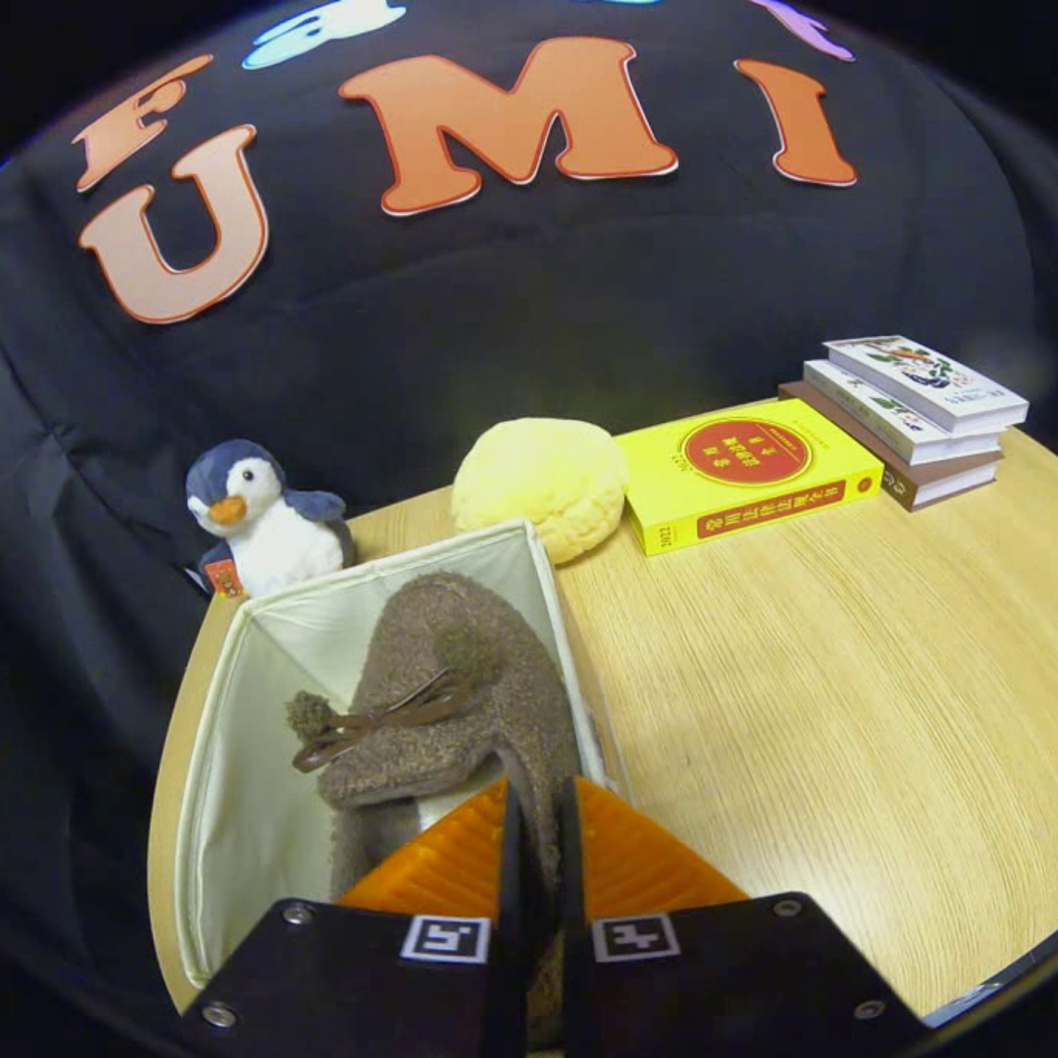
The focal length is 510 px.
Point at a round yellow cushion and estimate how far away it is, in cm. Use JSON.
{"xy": [539, 474], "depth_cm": 39.4}
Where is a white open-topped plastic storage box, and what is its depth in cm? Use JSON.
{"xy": [243, 857], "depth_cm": 18.1}
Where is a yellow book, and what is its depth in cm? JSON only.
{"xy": [747, 467], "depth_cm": 45.4}
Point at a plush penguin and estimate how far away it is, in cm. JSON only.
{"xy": [278, 529], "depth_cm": 43.6}
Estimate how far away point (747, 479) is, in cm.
44.1
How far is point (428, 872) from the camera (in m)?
0.089
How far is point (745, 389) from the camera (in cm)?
64.4
